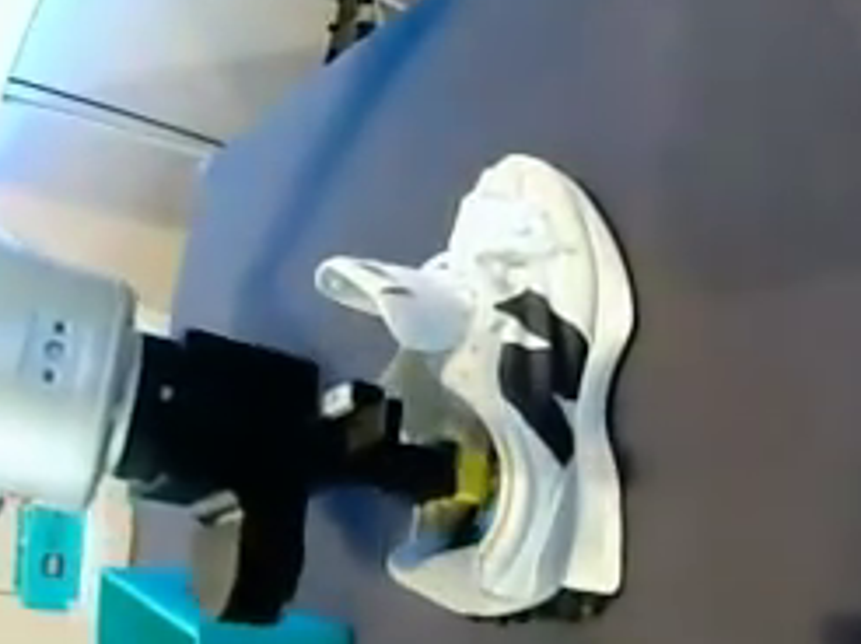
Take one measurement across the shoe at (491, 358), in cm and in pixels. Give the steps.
True size ≈ 22.6 cm
Edges: (455, 215), (554, 601)
Size in the image = √((554 − 455)² + (601 − 215)²) = 398 px
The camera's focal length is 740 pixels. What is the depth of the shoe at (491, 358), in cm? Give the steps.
Distance from the camera = focal length × true size ÷ size in the image = 740 × 22.6 ÷ 398 = 42.0 cm
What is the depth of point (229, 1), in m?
2.15
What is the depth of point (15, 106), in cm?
168.8
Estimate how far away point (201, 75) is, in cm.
211.4
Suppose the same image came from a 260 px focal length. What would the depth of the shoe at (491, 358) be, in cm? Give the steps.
Distance from the camera = focal length × true size ÷ size in the image = 260 × 22.6 ÷ 398 = 14.8 cm
